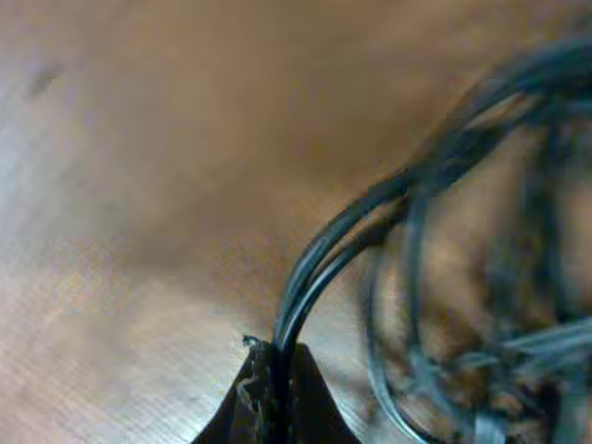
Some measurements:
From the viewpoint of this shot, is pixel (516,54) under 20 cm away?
Yes
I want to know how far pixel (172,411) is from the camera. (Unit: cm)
Estimated at 11.0 cm.
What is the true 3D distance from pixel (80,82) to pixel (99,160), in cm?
I'd say 1.9 cm.
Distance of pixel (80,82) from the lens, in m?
Close to 0.094 m.
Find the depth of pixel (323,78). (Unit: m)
Approximately 0.099 m.
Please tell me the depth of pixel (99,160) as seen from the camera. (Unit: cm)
Depth: 9.8 cm.
